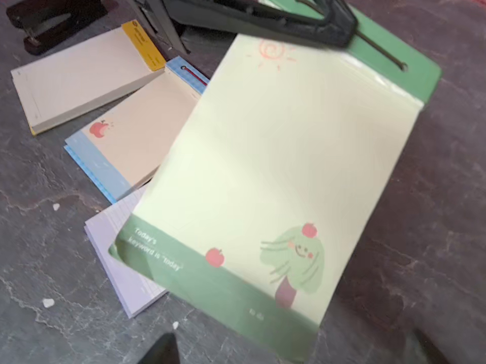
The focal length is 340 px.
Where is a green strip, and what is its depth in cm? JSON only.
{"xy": [144, 247], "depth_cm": 13.7}
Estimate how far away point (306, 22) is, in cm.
15.1
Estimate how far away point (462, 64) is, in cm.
41.8
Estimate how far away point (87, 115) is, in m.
0.364
